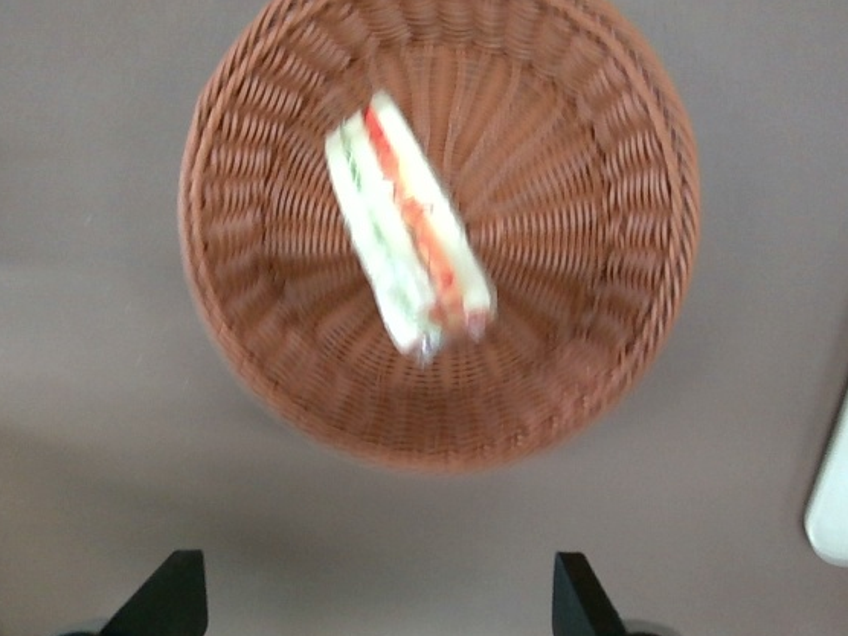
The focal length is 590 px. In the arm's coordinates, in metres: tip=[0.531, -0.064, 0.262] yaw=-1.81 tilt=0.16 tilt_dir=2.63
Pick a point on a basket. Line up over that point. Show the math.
Basket: pixel (548, 118)
Going straight down, the gripper lands at: (423, 329)
Error right in the picture ≈ 0.076 m
Error up in the picture ≈ 0.133 m
Picture right, in the arm's axes = (cos(yaw), sin(yaw)) = (cos(-1.81), sin(-1.81)) = (-0.237, -0.972)
Picture up, in the arm's axes = (-sin(yaw), cos(yaw)) = (0.972, -0.237)
Move = error right × picture right + error up × picture up = 0.076 × (-0.237, -0.972) + 0.133 × (0.972, -0.237) = (0.111, -0.105) m
New position = tip + move = (0.531, -0.064) + (0.111, -0.105) = (0.642, -0.169) m
Distance to move = √(0.111² + (-0.105)²) = 0.153 m
Lined up before the move (within 0.02 m)? 0.153 ≥ 0.02, so no
